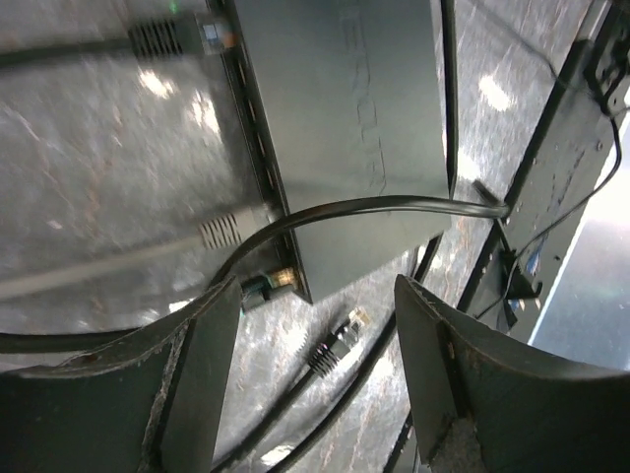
the grey plug near (x=231, y=229) distance to camera - 7 inches
d(the surface at (x=392, y=406), the black plug near (x=182, y=37)) - 10 inches
distant one of the surface at (x=400, y=412), the black plug near (x=182, y=37) - The surface at (x=400, y=412)
closer: the surface at (x=91, y=211) or the dark green plug near (x=264, y=286) - The surface at (x=91, y=211)
the surface at (x=45, y=233) distance to camera - 5 inches
